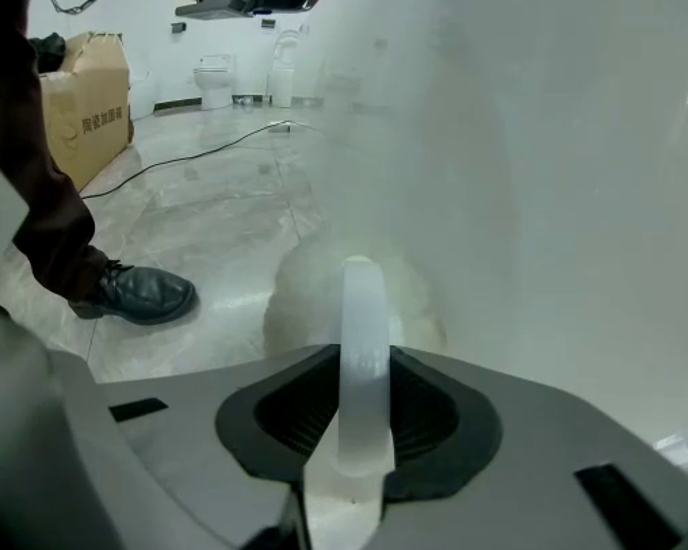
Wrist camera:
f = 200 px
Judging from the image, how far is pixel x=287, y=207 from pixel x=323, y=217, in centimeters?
Approx. 9.5 cm.
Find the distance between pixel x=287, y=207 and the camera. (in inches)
Approx. 19.3 in.
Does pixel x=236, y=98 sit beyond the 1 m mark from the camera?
Yep.
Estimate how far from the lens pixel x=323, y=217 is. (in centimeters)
Approx. 48.3 cm.
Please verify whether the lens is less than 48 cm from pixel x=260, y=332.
Yep.
